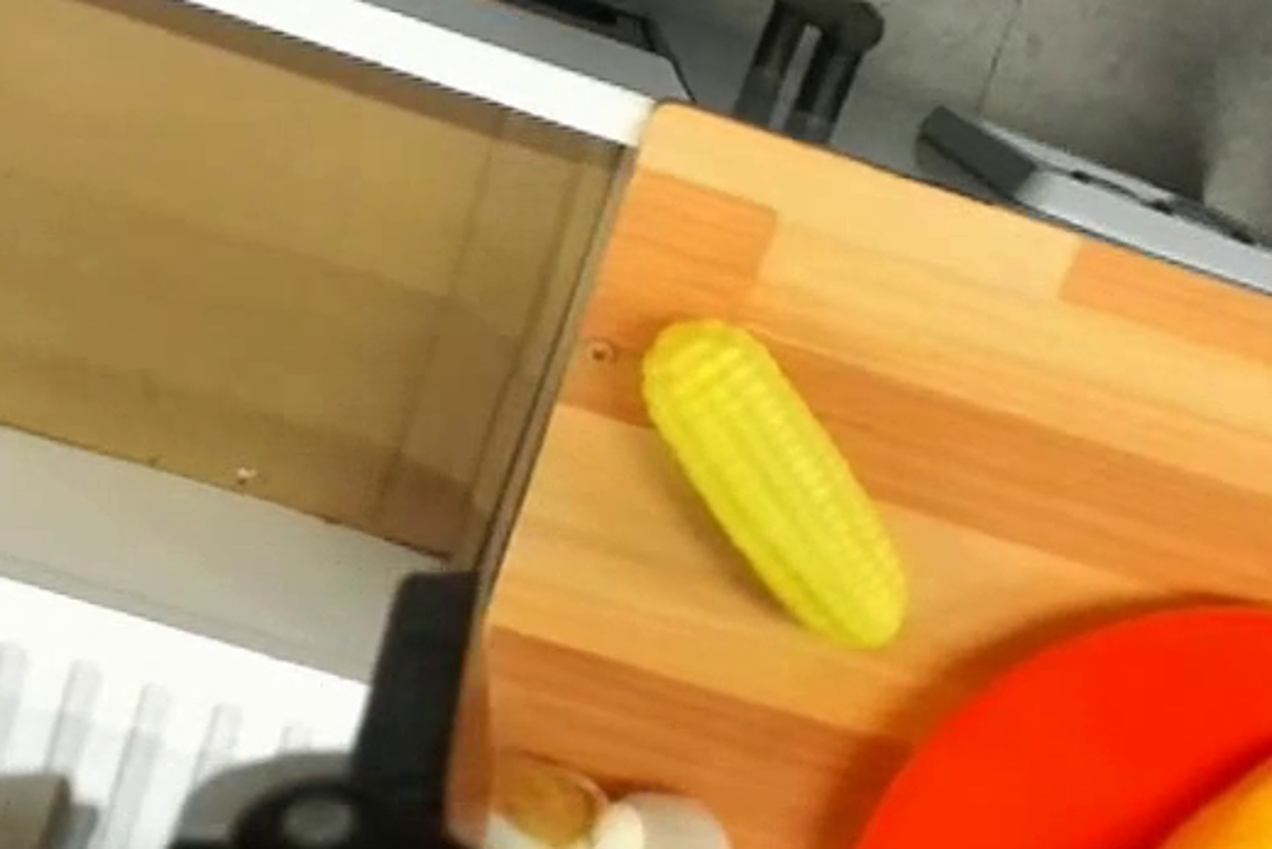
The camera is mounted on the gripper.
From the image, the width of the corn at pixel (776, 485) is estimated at 3.4 cm.
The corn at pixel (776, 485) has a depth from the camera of 41.7 cm.
